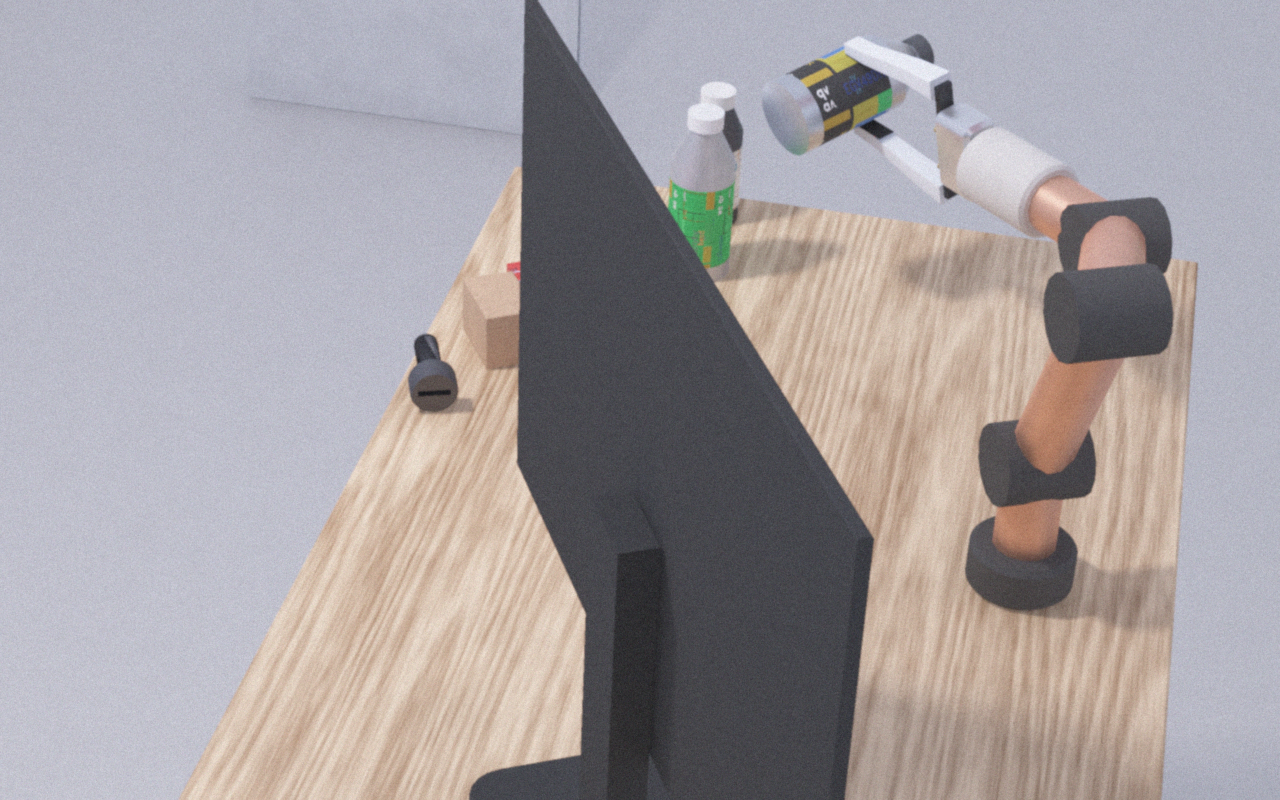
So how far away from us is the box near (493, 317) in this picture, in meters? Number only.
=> 2.06
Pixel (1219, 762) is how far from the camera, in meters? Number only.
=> 3.10
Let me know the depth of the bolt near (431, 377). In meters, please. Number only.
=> 2.01
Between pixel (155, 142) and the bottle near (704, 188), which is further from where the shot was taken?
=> pixel (155, 142)
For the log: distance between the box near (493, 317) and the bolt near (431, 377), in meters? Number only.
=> 0.08
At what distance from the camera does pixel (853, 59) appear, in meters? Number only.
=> 2.09
